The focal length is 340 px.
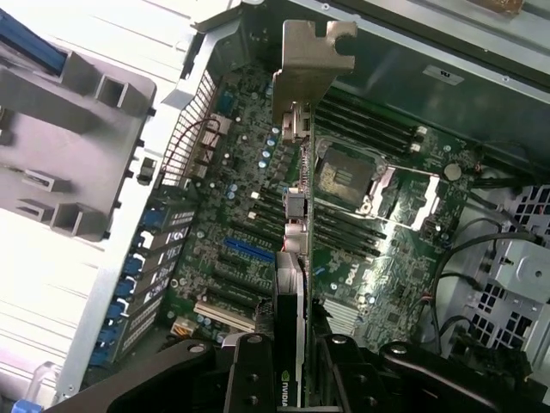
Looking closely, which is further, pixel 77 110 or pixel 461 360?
pixel 77 110

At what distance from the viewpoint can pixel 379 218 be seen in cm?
38.2

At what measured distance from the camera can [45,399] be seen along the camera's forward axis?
0.858 feet

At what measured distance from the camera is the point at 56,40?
0.406m

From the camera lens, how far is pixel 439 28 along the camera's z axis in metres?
0.396

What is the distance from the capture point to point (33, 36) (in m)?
0.316

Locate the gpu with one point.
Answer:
[292, 284]

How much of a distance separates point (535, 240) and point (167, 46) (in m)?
0.456

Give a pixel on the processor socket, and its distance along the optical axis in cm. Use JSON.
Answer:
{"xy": [339, 172], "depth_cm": 38.5}

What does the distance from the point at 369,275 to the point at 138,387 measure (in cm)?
33.9

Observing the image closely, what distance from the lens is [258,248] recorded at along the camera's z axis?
387 mm

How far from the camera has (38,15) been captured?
1.331 ft

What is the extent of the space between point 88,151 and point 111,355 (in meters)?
0.243

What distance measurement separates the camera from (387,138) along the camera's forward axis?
38.2cm

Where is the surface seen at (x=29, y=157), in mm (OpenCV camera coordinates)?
(-294, -63, 402)

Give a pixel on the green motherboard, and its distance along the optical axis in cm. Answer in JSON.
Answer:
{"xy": [248, 198], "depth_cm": 38.7}

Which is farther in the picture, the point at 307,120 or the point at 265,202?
the point at 265,202

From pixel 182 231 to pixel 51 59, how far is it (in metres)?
0.223

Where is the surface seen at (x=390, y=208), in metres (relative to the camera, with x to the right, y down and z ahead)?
(0.132, -0.002, 0.385)

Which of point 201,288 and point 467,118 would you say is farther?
point 201,288
